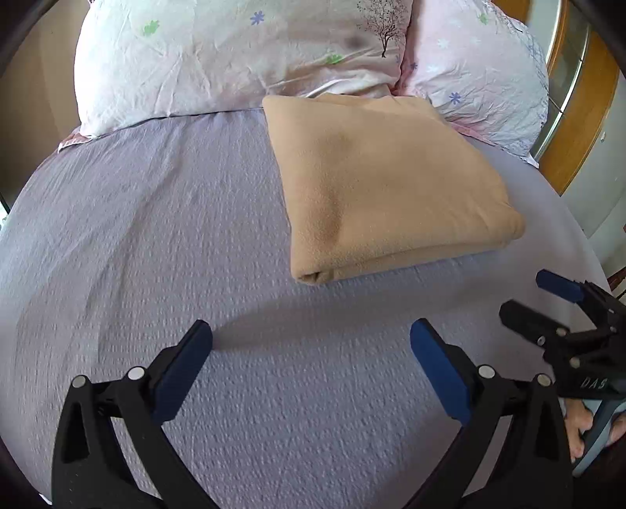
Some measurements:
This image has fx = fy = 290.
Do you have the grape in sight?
No
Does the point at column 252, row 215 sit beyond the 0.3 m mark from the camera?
No
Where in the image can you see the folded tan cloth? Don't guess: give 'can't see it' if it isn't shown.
column 384, row 184
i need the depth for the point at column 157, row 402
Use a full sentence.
From where the picture was taken, the point at column 157, row 402 is about 0.059 m away.
